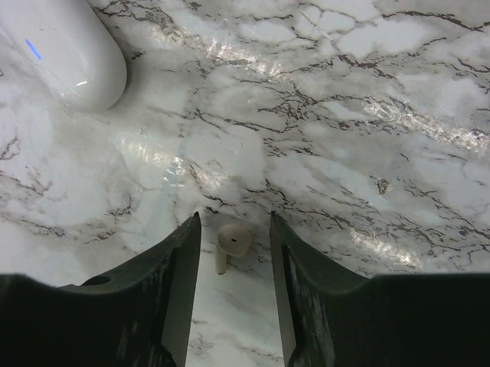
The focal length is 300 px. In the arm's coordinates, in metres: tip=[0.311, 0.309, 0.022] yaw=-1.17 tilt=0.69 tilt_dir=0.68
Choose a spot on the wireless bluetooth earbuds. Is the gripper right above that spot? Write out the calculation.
Wireless bluetooth earbuds: at (230, 244)
Spot straight below the gripper: (238, 220)
Offset right in the picture ≈ -0.005 m
Offset up in the picture ≈ -0.013 m
Picture right, in the arm's axes = (cos(yaw), sin(yaw)) = (cos(-1.17), sin(-1.17)) = (0.390, -0.921)
Picture up, in the arm's axes = (-sin(yaw), cos(yaw)) = (0.921, 0.390)
Move = offset right · picture right + offset up · picture up = -0.005 · (0.390, -0.921) + (-0.013) · (0.921, 0.390) = (-0.014, 0.000) m
Target = tip + move = (0.311, 0.309) + (-0.014, 0.000) = (0.297, 0.309) m
Length of the move = √((-0.014)² + 0.000²) = 0.014 m
Lined up (within 0.02 m)? 0.014 < 0.02, so yes
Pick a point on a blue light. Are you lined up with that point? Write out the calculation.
Blue light: at (33, 49)
Spot straight below the gripper: (238, 220)
Offset right in the picture ≈ -0.085 m
Offset up in the picture ≈ 0.083 m
Picture right, in the arm's axes = (cos(yaw), sin(yaw)) = (cos(-1.17), sin(-1.17)) = (0.390, -0.921)
Picture up, in the arm's axes = (-sin(yaw), cos(yaw)) = (0.921, 0.390)
Move = offset right · picture right + offset up · picture up = -0.085 · (0.390, -0.921) + 0.083 · (0.921, 0.390) = (0.043, 0.111) m
Target = tip + move = (0.311, 0.309) + (0.043, 0.111) = (0.354, 0.420) m
Length of the move = √(0.043² + 0.111²) = 0.119 m
Lined up (within 0.02 m)? 0.119 ≥ 0.02, so no
